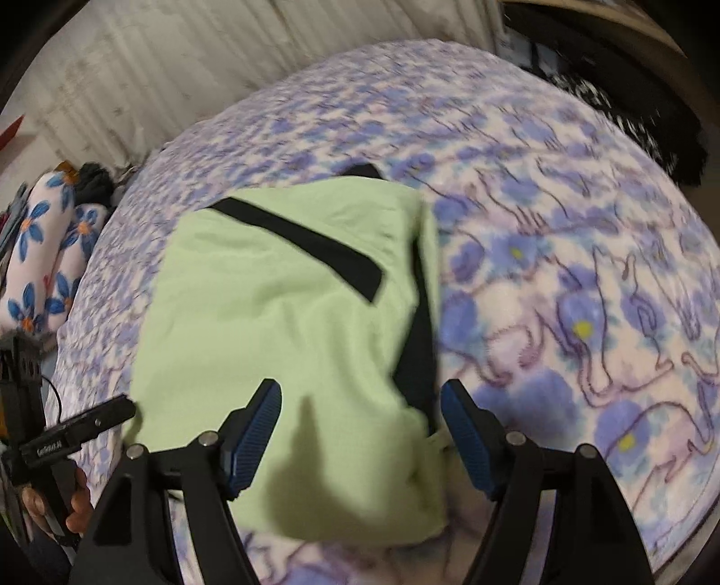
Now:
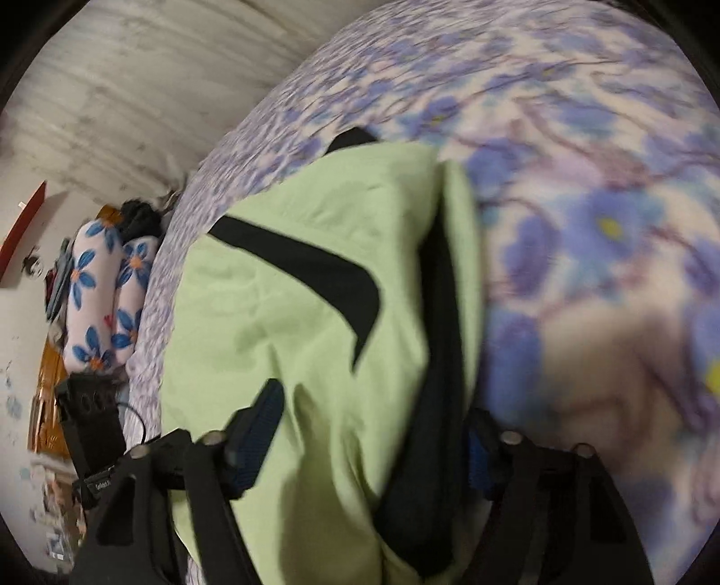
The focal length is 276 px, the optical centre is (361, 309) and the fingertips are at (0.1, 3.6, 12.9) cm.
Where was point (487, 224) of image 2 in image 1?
[442, 243]
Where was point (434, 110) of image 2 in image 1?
[416, 161]
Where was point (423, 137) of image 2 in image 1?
[405, 179]
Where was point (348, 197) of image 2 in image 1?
[366, 211]
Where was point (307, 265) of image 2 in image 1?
[320, 248]
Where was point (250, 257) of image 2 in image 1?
[268, 234]
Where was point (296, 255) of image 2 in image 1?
[312, 240]
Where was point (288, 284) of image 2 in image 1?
[304, 259]
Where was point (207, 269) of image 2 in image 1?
[216, 237]
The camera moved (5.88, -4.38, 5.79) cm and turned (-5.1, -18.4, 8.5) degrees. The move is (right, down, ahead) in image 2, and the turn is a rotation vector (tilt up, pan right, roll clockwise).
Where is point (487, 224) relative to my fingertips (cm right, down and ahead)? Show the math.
Match in image 1: (442, 243)
Lens distortion: too large to triangulate
Estimated depth ≈ 11.5 cm
Right of the camera ≈ 5.9 cm
Down from the camera ≈ -3.9 cm
Offset = (right, down, depth) - fingertips = (5.9, -3.9, 11.5) - (0.1, 3.6, 12.9) = (5.8, -7.5, -1.4) cm
Between the fingers? no
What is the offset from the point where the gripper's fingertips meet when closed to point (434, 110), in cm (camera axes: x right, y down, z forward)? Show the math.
Match in image 1: (416, 161)
Lens distortion: too large to triangulate
Estimated depth ≈ 17.6 cm
Right of the camera ≈ 6.0 cm
Down from the camera ≈ -16.2 cm
Offset = (right, down, depth) - fingertips = (6.0, -16.2, 17.6) - (0.1, 3.6, 12.9) = (5.9, -19.8, 4.7) cm
Between the fingers? no
